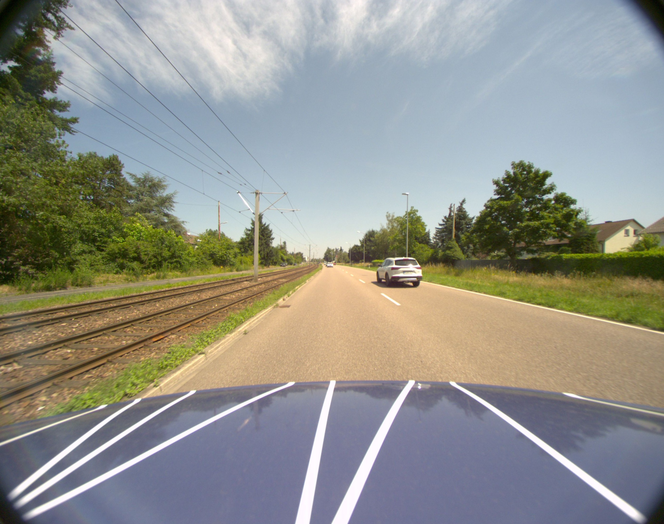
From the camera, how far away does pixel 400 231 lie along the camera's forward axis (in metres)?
56.2

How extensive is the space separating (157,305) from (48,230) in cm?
1208

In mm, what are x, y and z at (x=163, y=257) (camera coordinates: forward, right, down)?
(23111, -16858, -701)

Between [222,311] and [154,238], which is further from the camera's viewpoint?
[154,238]

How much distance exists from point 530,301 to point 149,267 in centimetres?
2774

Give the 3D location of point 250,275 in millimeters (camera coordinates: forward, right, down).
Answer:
(26688, -9507, 1307)

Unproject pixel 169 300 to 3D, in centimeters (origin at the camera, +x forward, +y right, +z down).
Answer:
(1019, -714, 155)

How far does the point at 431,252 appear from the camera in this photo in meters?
39.5

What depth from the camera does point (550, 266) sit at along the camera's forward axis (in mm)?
19862

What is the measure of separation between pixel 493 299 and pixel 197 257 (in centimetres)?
3042

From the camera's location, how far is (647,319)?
5.36 meters

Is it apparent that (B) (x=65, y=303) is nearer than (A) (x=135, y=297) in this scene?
Yes

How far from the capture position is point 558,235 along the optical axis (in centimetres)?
1944

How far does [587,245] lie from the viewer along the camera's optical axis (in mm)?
21224

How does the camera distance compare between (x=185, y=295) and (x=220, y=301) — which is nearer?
(x=220, y=301)

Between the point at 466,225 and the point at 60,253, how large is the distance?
45.4m

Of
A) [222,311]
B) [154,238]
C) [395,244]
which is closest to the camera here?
[222,311]

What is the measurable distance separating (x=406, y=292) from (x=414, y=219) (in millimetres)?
37933

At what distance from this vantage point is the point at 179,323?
269 inches

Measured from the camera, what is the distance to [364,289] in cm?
1425

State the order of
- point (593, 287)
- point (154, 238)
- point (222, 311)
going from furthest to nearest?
1. point (154, 238)
2. point (593, 287)
3. point (222, 311)

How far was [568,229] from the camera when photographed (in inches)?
678

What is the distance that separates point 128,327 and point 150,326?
589mm
